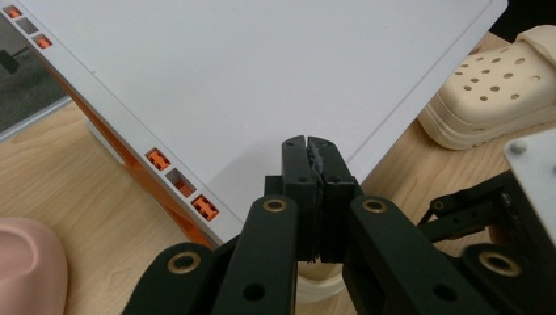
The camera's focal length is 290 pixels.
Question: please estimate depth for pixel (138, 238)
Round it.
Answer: 0.25 metres

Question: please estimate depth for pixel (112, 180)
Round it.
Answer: 0.28 metres

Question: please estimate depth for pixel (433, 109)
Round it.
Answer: 0.32 metres

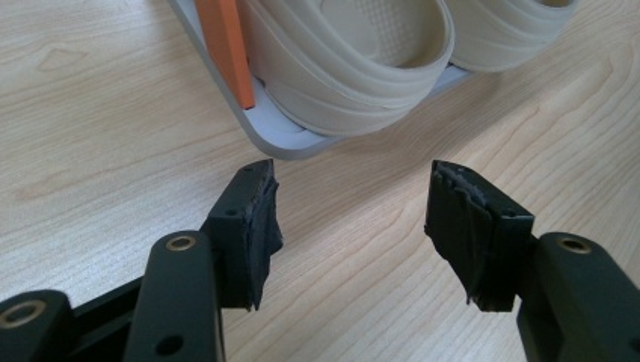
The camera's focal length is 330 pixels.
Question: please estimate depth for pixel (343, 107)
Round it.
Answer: 0.14 metres

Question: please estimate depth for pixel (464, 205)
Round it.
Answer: 0.08 metres

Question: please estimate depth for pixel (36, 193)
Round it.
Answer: 0.13 metres

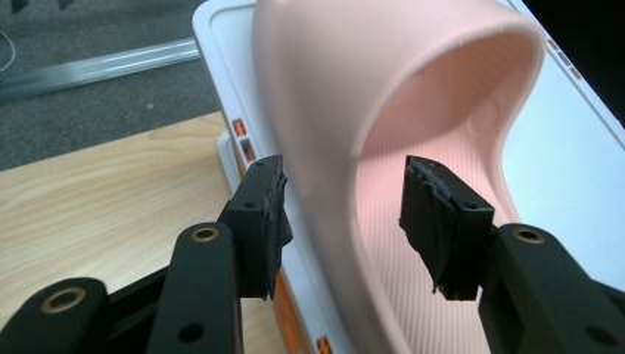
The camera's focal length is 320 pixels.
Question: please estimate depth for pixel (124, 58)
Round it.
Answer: 1.08 metres

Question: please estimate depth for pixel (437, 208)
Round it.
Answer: 0.08 metres

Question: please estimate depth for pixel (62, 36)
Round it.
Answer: 1.07 metres

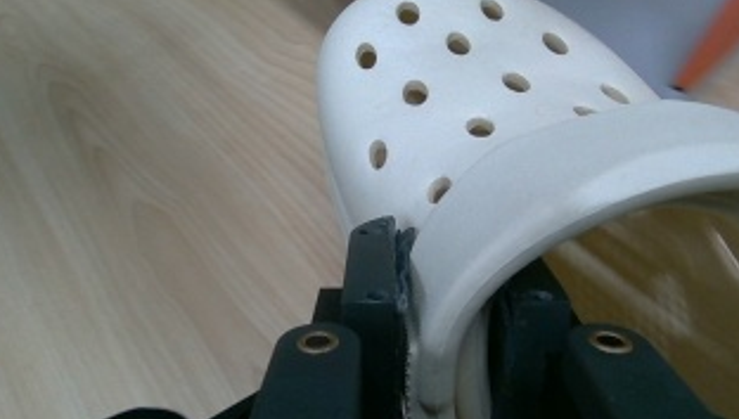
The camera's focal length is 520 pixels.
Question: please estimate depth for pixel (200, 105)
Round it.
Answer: 0.31 metres

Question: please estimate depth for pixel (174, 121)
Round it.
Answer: 0.31 metres

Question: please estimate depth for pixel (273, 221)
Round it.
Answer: 0.25 metres

